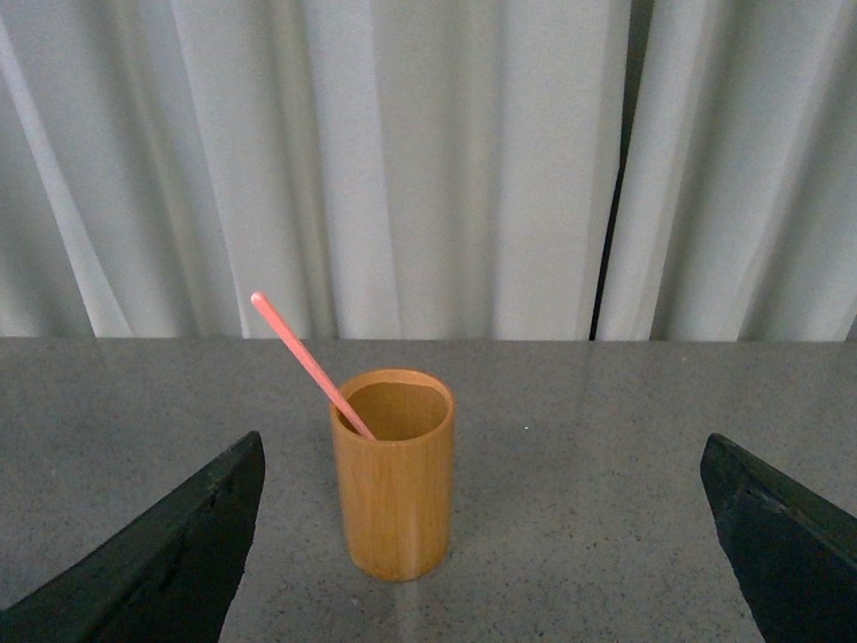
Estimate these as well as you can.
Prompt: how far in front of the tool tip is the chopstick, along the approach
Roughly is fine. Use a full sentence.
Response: The remaining forward travel before the fingers are even with the chopstick is 0.19 meters.

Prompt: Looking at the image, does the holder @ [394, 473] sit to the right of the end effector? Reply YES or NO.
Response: NO

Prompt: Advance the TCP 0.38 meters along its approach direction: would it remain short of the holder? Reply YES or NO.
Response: NO

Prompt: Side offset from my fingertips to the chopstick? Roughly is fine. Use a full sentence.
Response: Measured sideways from the fingers, the position of the chopstick is 0.08 meters to the left.

